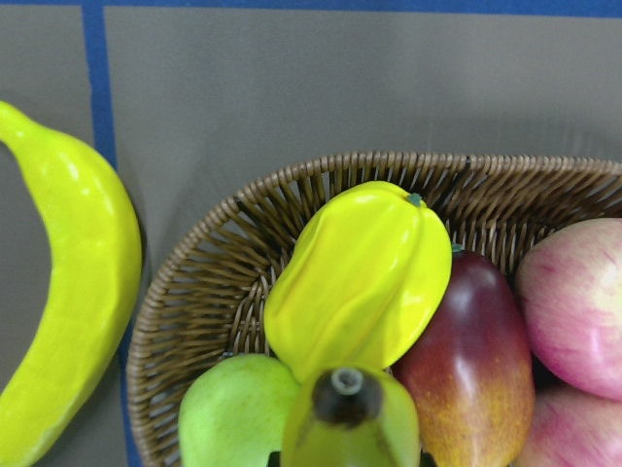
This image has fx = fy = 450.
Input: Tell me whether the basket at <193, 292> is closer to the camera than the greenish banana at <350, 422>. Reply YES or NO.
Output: NO
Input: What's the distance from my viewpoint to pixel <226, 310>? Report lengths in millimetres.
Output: Its depth is about 238 millimetres.
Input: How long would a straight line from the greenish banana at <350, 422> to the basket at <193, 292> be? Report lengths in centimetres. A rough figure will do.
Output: My estimate is 13 centimetres.
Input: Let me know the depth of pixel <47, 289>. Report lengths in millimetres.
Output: The depth is 243 millimetres.
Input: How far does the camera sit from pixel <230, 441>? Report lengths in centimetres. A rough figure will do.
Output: It's roughly 19 centimetres from the lens.
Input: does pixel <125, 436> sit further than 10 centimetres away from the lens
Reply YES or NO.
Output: YES
